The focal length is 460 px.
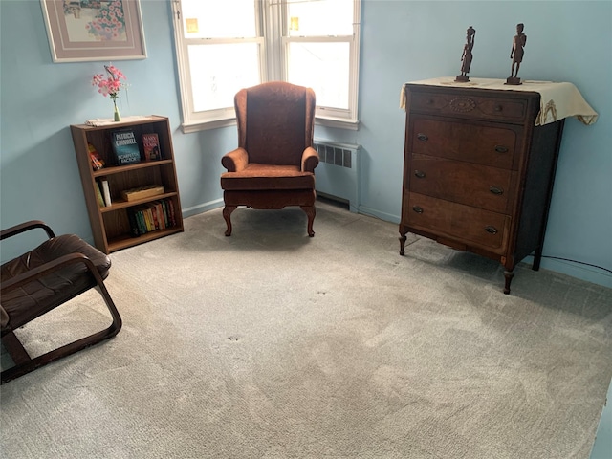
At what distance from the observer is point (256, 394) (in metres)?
1.98

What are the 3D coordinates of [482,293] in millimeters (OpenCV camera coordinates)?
(1042, 375, 2725)

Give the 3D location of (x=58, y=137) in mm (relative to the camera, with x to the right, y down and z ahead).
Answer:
(-1703, -636, 3180)

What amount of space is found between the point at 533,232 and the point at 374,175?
1.42 m

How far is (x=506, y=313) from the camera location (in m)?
2.53

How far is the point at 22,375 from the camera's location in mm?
2133

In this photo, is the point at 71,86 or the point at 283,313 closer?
the point at 283,313

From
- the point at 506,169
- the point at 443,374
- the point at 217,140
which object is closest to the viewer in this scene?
the point at 443,374

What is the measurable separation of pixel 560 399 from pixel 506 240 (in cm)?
97

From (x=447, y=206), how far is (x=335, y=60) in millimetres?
1787

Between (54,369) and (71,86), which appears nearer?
(54,369)

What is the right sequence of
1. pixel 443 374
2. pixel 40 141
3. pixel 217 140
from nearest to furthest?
pixel 443 374, pixel 40 141, pixel 217 140

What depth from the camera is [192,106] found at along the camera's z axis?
3873mm

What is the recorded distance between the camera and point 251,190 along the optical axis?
3.49 m

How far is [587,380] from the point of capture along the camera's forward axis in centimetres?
202

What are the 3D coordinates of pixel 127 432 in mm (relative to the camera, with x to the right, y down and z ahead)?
(-697, 794, 1804)

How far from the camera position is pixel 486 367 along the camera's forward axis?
212 cm

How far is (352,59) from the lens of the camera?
3754 millimetres

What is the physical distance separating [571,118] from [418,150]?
2.86ft

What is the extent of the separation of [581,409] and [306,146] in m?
2.67

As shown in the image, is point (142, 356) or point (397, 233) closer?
point (142, 356)

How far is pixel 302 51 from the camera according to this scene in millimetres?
4145

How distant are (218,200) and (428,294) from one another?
227cm
